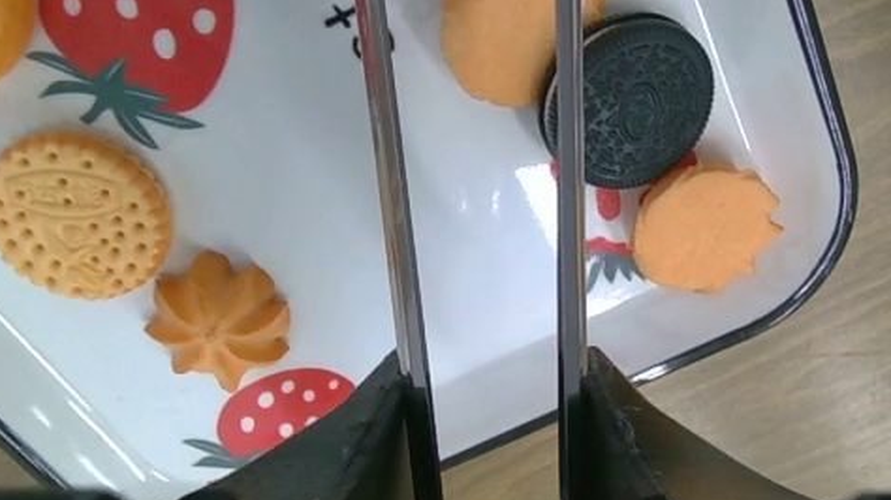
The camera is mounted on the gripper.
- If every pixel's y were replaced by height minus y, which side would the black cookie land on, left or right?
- Right.
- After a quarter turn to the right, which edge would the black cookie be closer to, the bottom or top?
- Bottom.
